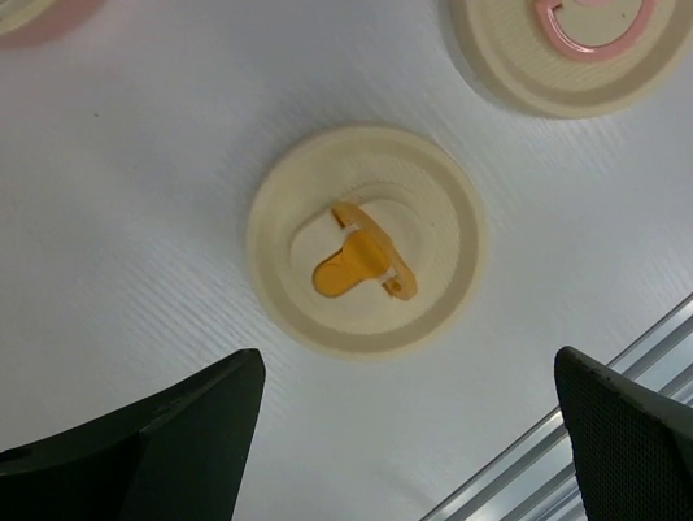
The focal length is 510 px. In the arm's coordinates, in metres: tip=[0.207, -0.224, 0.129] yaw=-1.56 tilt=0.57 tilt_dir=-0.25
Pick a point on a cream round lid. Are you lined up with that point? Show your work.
Cream round lid: at (366, 235)
Where the gripper would land: (373, 271)
Gap right in the image: about -0.003 m
Gap up in the image: about 0.017 m
Image right, in the arm's axes = (cos(yaw), sin(yaw)) = (cos(-1.56), sin(-1.56)) = (0.011, -1.000)
Image up, in the arm's axes = (-sin(yaw), cos(yaw)) = (1.000, 0.011)
Move = gap right * image right + gap up * image up = -0.003 * (0.011, -1.000) + 0.017 * (1.000, 0.011) = (0.017, 0.003) m
Target = tip + move = (0.207, -0.224) + (0.017, 0.003) = (0.224, -0.221) m
Length of the move = sqrt(0.017^2 + 0.003^2) = 0.017 m
Lined up (within 0.02 m)? 0.017 < 0.02, so yes
